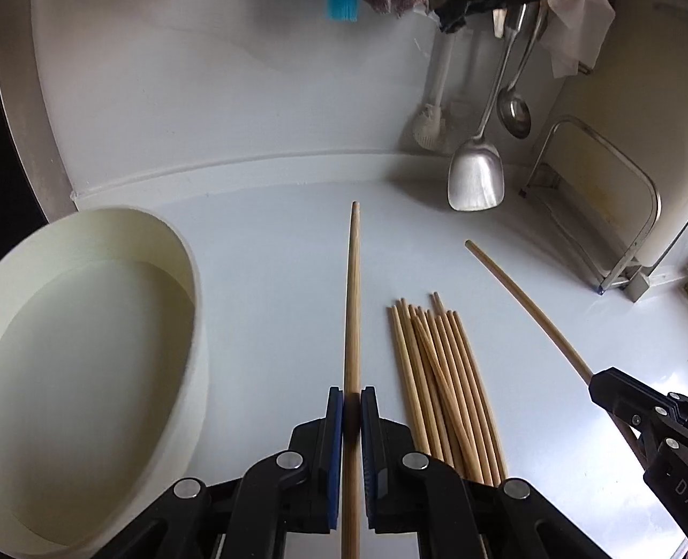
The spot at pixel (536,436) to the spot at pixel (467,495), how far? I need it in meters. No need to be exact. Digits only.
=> 0.21
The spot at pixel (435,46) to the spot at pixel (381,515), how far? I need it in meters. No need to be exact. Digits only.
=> 0.43
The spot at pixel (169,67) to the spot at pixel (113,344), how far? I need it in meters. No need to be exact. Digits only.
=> 0.28
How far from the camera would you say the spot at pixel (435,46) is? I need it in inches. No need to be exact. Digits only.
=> 12
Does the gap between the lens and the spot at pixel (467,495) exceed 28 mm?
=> yes
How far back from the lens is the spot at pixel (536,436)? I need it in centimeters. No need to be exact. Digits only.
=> 21
